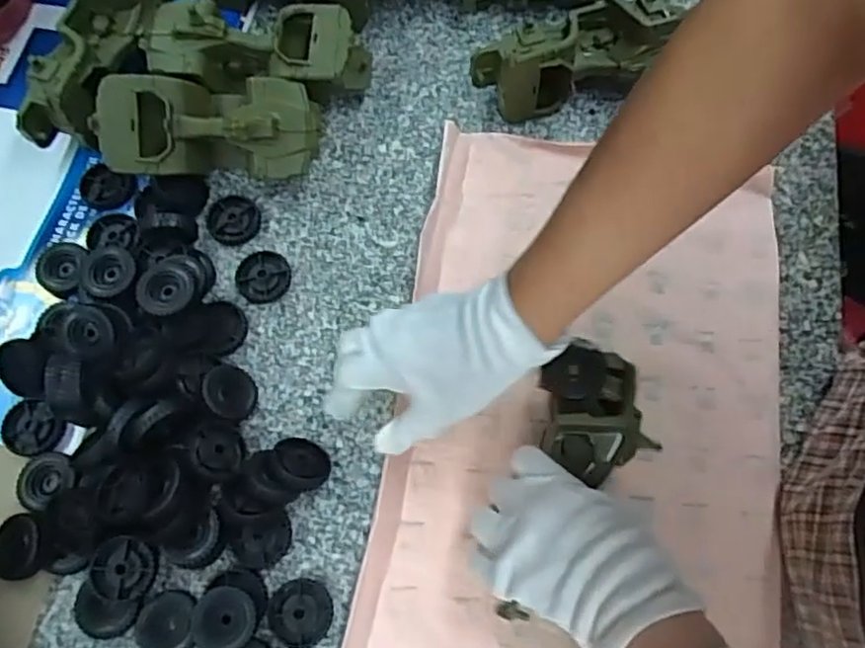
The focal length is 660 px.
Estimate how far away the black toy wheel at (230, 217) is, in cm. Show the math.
Edges: (205, 220), (261, 220)
Physical size: about 4.8 cm
Size in the image = 261 - 205 = 56 px
Depth = focal length * physical size / size in the image = 660 * 4.8 / 56 = 56.6 cm
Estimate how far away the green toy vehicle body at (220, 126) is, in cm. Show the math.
Edges: (93, 123), (320, 129)
Physical size: about 19.2 cm
Size in the image = sqrt((320 - 93)^2 + (129 - 123)^2) = 227 px
Depth = focal length * physical size / size in the image = 660 * 19.2 / 227 = 55.8 cm
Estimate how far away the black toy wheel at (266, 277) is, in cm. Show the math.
Edges: (234, 277), (292, 277)
Physical size: about 4.7 cm
Size in the image = 292 - 234 = 58 px
Depth = focal length * physical size / size in the image = 660 * 4.7 / 58 = 53.5 cm
